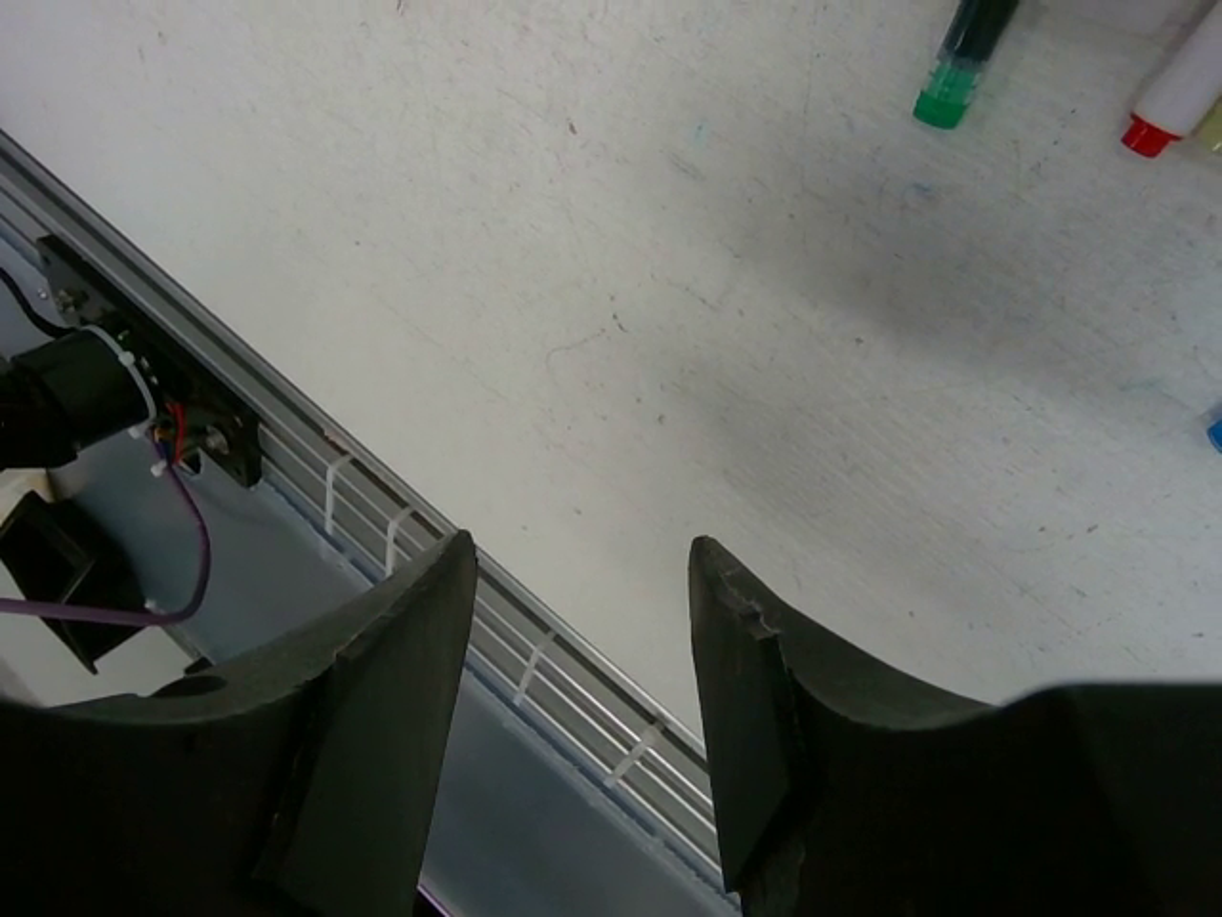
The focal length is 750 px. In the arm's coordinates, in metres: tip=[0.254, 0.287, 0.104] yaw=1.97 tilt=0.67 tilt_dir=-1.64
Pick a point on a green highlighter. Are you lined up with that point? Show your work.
Green highlighter: at (978, 27)
Where the gripper would land if it went straight down: (775, 382)
Error right in the picture ≈ 0.033 m
Error up in the picture ≈ 0.089 m
Picture right, in the arm's axes = (cos(yaw), sin(yaw)) = (cos(1.97), sin(1.97)) = (-0.389, 0.921)
Picture up, in the arm's axes = (-sin(yaw), cos(yaw)) = (-0.921, -0.389)
Move = error right · picture right + error up · picture up = 0.033 · (-0.389, 0.921) + 0.089 · (-0.921, -0.389) = (-0.095, -0.004) m
New position = tip + move = (0.254, 0.287) + (-0.095, -0.004) = (0.159, 0.283) m
Distance to move = √((-0.095)² + (-0.004)²) = 0.095 m
Lined up (within 0.02 m)? 0.095 ≥ 0.02, so no
